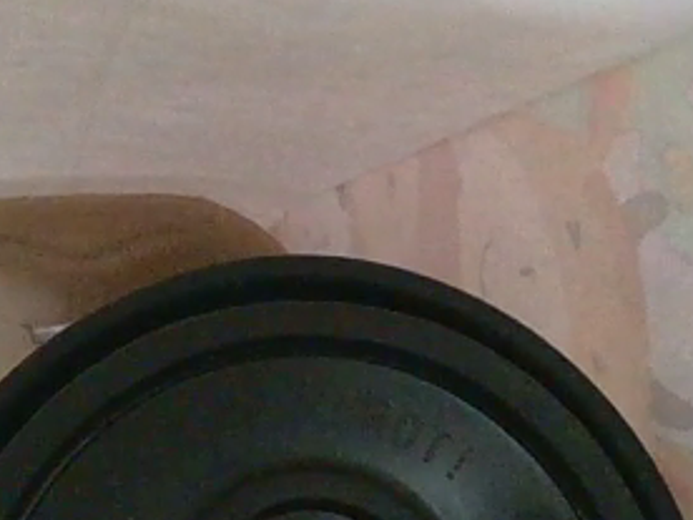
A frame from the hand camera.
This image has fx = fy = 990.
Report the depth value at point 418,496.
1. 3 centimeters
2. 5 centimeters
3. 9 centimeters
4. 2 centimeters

3

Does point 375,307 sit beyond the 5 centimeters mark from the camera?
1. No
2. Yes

2

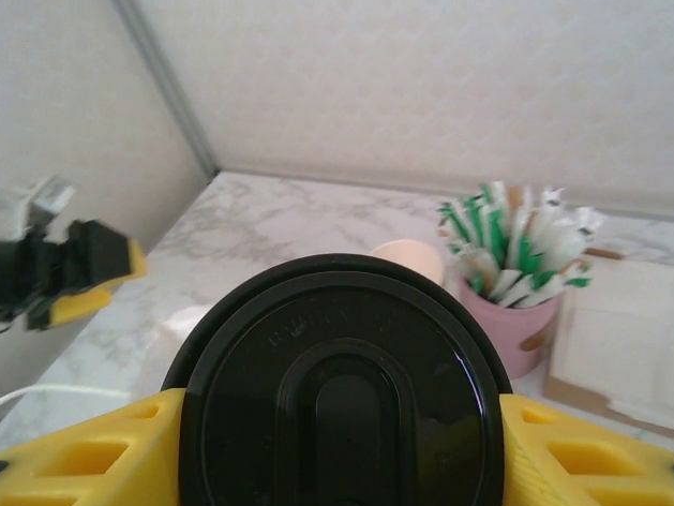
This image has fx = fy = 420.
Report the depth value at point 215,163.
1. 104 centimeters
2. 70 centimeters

1

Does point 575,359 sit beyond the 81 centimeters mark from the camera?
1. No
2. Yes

1

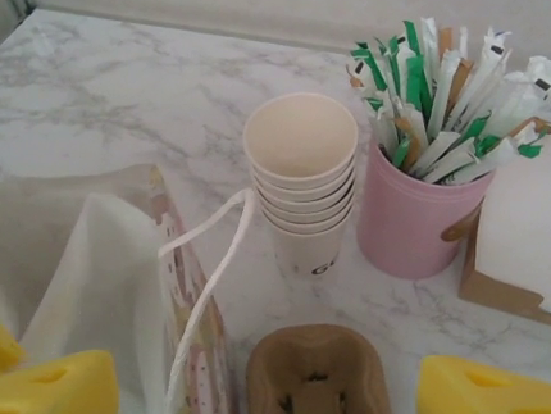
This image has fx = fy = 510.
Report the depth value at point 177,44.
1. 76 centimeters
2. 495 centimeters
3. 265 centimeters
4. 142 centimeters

1

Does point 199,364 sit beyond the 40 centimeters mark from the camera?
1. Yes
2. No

2

